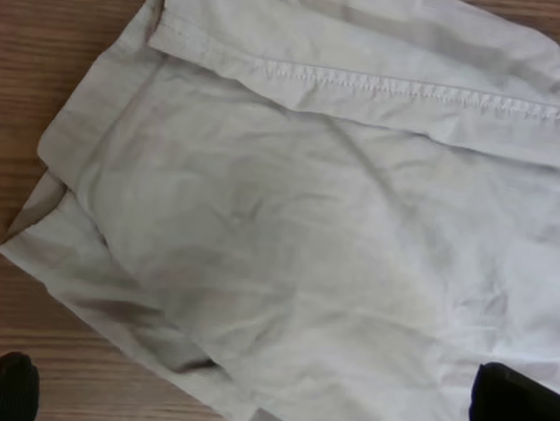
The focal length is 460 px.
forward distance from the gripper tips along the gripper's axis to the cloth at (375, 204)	0.199 m
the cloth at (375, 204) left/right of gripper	Right
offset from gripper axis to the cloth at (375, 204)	Right by 0.077 m; down by 0.050 m
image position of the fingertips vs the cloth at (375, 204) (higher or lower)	Lower
